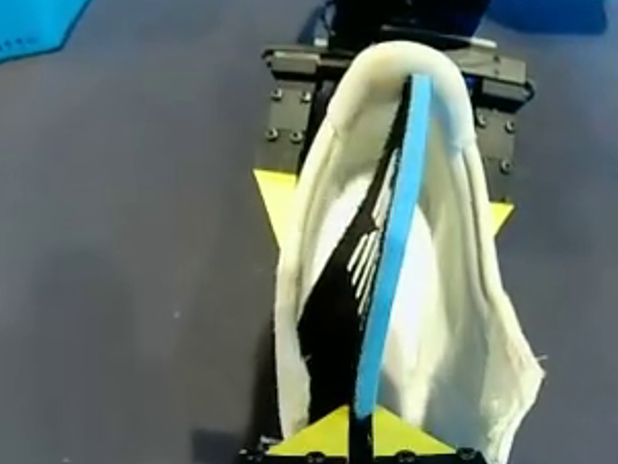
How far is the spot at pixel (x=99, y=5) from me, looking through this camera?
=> 32.2 cm.
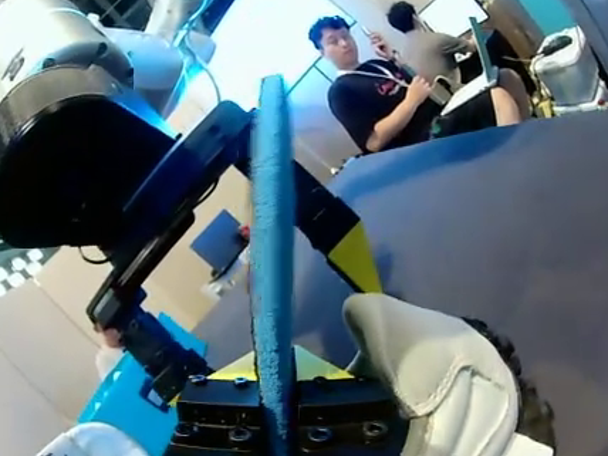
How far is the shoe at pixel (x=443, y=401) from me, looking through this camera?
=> 7.2 cm.
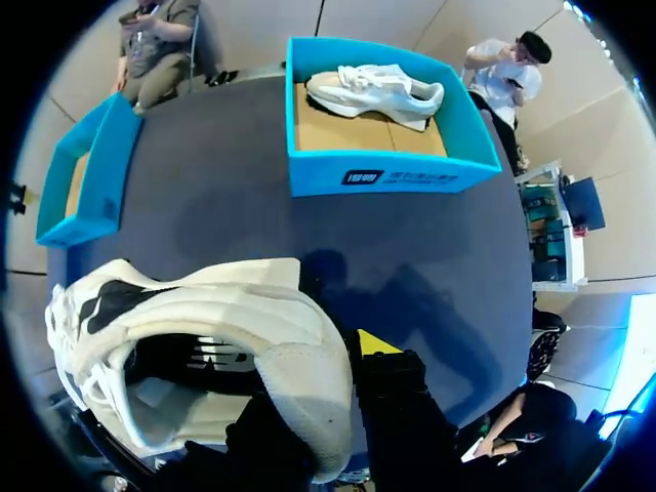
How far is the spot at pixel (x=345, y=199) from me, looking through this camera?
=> 37.7 cm.
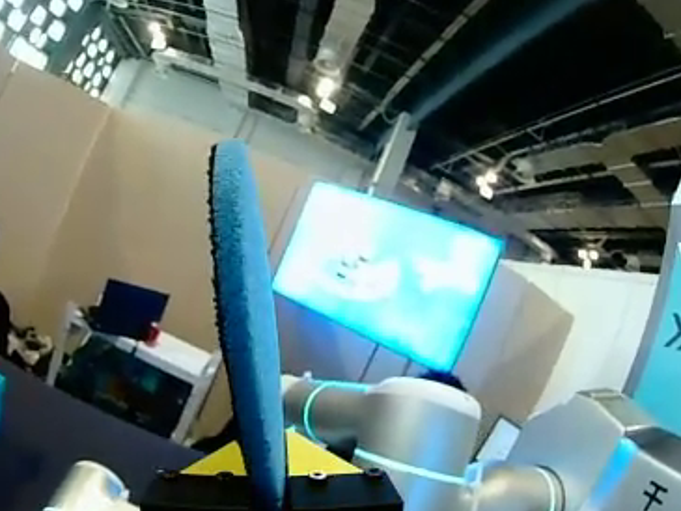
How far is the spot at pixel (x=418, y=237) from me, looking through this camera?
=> 181.3 cm.
